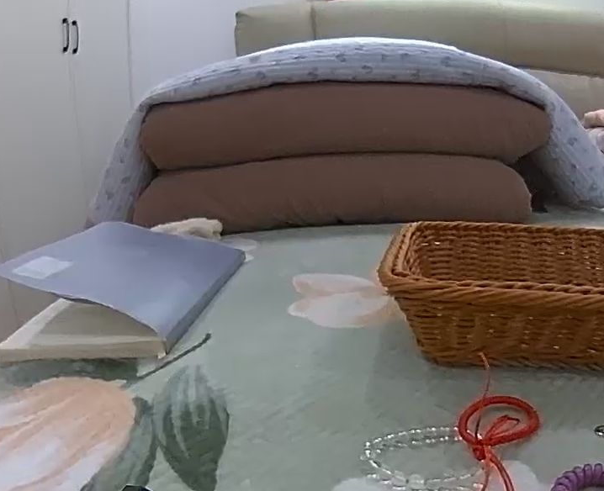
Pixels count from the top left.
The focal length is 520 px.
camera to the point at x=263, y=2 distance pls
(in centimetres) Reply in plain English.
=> 195.7 cm, roughly.
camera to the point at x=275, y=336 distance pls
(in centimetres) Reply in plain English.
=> 39.4 cm, roughly.
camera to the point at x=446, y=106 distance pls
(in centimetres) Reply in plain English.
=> 75.1 cm, roughly.
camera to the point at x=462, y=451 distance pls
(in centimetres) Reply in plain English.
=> 23.2 cm, roughly.
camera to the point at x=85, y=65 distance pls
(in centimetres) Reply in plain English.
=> 172.8 cm, roughly.
